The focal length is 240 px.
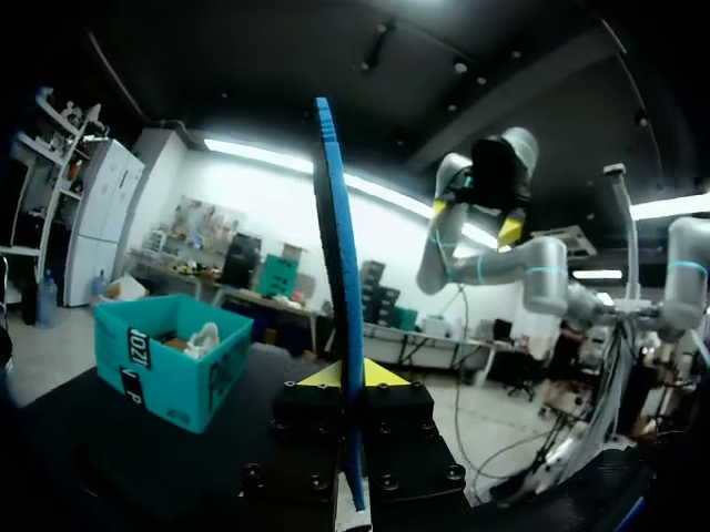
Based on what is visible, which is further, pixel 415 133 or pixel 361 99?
pixel 415 133

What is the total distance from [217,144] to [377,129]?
220.4cm

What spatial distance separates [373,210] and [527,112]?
2506 mm

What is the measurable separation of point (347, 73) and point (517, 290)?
15.592 ft

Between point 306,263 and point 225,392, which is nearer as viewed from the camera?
point 225,392

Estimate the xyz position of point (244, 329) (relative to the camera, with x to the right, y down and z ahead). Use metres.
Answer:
(-0.301, 0.157, 0.571)

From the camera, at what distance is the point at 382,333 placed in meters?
3.385

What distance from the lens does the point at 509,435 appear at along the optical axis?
158.1 cm

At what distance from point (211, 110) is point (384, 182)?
2914mm

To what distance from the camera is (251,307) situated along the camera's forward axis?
2.630 m

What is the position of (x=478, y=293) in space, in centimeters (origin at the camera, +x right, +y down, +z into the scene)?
(215.3, 37.3, 370.6)

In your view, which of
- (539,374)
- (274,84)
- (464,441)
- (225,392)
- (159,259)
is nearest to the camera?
(225,392)

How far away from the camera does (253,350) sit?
808mm

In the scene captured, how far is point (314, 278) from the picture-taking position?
3165mm

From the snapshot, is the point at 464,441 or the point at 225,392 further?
the point at 464,441

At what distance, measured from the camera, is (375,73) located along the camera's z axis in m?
1.752

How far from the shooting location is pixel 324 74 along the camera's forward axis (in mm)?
1888

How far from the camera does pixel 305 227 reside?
3159 mm

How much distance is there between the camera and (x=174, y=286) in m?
2.580

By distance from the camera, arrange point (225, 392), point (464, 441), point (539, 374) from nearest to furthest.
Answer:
1. point (225, 392)
2. point (464, 441)
3. point (539, 374)

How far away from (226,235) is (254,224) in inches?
17.38

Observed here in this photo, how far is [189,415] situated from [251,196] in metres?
3.278

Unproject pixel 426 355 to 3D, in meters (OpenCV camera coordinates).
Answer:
(1.167, 1.377, 3.582)
